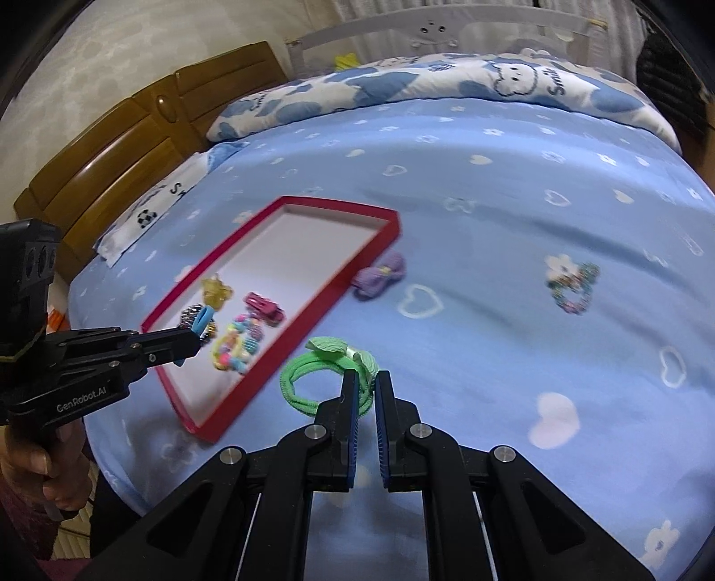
Prompt: When you look at this photo, can you tell me which of the two, the spot at (544, 201) or the spot at (255, 355), is positioned farther away from the camera that took it?
Response: spot at (544, 201)

Prompt: What's the camera-distance offset of the spot at (294, 106) beyond the spot at (316, 475)? Give it in centimeters. Leave out the unit.
Response: 81.9

Prompt: Tell me how far it is between the spot at (484, 434) and the spot at (544, 201). Give it in centimeters. Leave out the unit.
Response: 29.2

